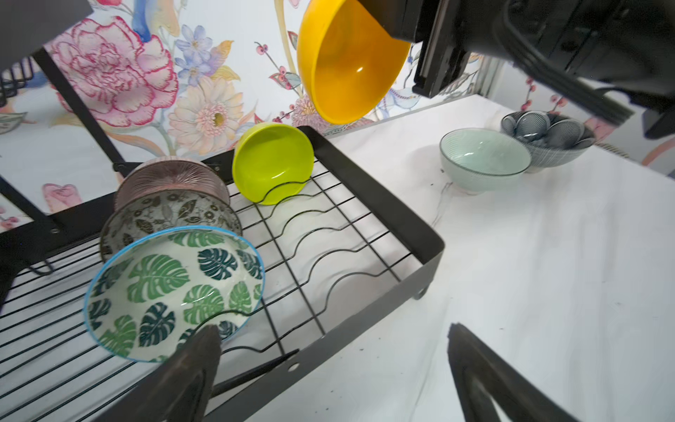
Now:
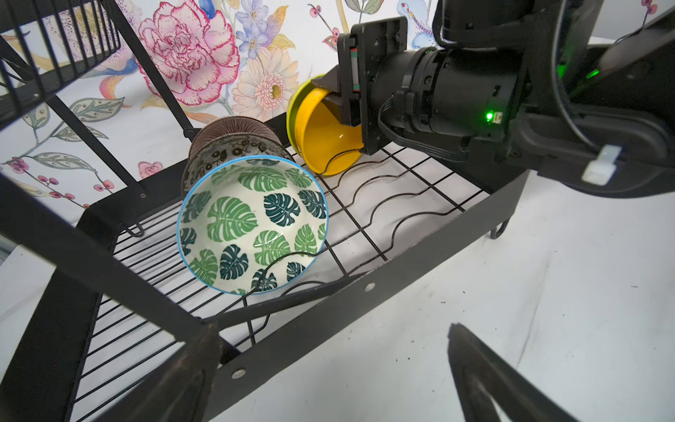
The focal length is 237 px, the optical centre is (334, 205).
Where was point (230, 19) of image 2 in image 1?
[168, 46]
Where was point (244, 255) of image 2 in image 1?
[171, 314]
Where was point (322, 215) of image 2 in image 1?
[258, 276]
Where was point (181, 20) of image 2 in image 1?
[108, 39]
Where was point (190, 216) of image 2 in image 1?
[103, 288]
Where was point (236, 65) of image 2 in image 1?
[174, 91]
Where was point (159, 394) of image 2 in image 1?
on the gripper
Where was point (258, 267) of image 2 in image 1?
[186, 327]
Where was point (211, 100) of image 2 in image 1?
[143, 122]
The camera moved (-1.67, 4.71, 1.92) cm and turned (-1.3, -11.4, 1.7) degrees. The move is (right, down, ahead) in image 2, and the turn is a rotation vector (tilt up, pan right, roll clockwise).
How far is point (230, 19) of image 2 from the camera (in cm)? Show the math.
In image 1: (168, 46)
Lens distortion: small, but non-square pixels can throw off triangulation
Depth by eye: about 37.0 cm
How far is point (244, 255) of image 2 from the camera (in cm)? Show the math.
In image 1: (171, 314)
Lens distortion: small, but non-square pixels can throw off triangulation
Depth by eye: about 23.0 cm
